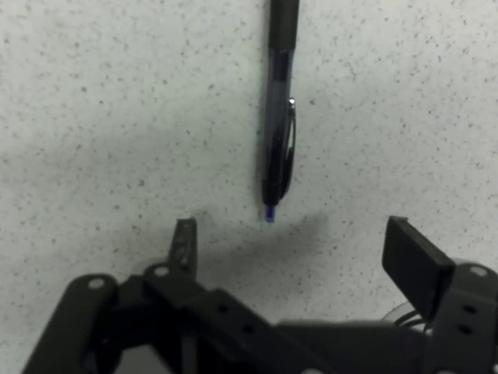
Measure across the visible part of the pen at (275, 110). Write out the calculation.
True span ≈ 1.5 cm
Edges: (264, 110), (294, 111)
Apparent span = √((294 - 264)² + (111 - 110)²) = 30 px
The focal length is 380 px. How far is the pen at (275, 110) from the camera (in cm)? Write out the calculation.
Depth = focal length × true span / apparent span = 380 × 1.5 / 30 = 19.0 cm
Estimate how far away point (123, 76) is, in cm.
16.2
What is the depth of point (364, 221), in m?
0.211
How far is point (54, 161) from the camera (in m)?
0.170
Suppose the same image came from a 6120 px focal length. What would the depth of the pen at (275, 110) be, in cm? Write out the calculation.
Depth = focal length × true span / apparent span = 6120 × 1.5 / 30 = 306.0 cm
